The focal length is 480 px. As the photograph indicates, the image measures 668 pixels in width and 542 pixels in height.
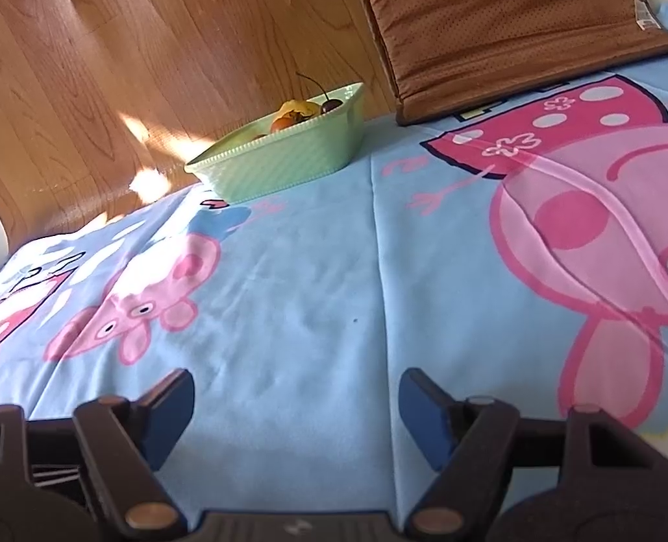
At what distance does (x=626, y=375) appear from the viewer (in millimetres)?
144

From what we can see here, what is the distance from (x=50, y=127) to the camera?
0.615m

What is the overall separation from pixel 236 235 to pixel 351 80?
31.2 cm

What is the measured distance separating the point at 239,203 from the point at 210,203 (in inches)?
1.66

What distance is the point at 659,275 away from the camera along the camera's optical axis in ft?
0.553

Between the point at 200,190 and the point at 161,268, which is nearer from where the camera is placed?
the point at 161,268

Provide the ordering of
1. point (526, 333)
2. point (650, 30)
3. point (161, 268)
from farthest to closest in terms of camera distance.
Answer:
point (650, 30), point (161, 268), point (526, 333)

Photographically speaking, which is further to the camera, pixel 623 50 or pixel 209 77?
pixel 209 77

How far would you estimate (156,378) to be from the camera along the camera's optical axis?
0.247 m

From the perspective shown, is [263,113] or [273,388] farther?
[263,113]

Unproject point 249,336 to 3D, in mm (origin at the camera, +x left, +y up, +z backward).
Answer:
(44, -34, -249)

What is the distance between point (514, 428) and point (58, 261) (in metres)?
0.629

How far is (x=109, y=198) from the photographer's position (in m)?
0.673

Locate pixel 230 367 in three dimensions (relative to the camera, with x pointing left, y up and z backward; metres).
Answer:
(0.051, -0.048, -0.233)

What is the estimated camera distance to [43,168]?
0.654 m

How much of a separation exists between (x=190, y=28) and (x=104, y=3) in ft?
0.432

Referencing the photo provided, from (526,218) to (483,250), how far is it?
0.107 ft

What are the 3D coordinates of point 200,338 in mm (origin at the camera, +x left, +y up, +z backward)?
(75, -38, -264)

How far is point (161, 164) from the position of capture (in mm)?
648

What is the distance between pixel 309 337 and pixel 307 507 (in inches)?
3.61

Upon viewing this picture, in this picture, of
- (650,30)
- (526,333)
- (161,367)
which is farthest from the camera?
(650,30)

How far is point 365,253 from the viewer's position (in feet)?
0.899

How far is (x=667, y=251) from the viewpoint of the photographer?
17.6cm
